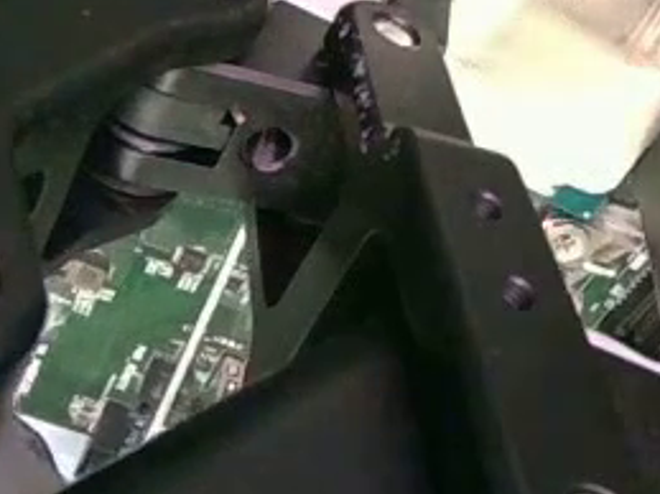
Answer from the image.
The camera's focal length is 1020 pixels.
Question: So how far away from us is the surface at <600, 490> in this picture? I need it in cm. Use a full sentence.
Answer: The distance from the camera to the surface at <600, 490> is 6.6 cm.

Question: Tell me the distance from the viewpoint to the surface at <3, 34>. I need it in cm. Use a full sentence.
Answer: Measured from the camera, the surface at <3, 34> is 8.6 cm away.

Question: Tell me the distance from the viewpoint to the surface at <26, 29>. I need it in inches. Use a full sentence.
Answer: Seen from the camera, the surface at <26, 29> lies at a depth of 3.4 in.

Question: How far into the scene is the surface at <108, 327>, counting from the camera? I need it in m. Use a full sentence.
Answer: Along the camera's viewing axis, the surface at <108, 327> is 0.218 m out.

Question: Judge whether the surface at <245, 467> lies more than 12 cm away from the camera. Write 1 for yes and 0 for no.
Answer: 0

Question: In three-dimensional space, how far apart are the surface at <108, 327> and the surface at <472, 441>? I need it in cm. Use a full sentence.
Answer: The distance from the surface at <108, 327> to the surface at <472, 441> is 15.9 cm.

